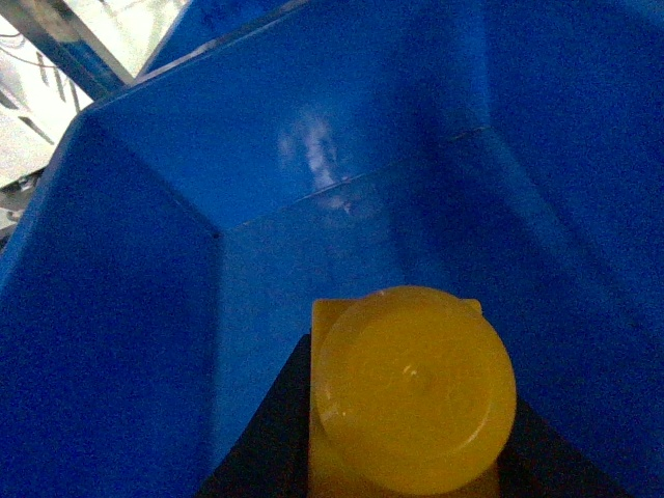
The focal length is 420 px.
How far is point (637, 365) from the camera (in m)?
0.237
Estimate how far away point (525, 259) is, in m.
0.301
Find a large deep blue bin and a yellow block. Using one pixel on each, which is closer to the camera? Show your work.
Large deep blue bin: at (356, 147), depth ≈ 39.0 cm
Yellow block: at (413, 389), depth ≈ 6.1 cm
Comparison: 6.1 < 39.0
Closer: yellow block
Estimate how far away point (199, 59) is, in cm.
32.0
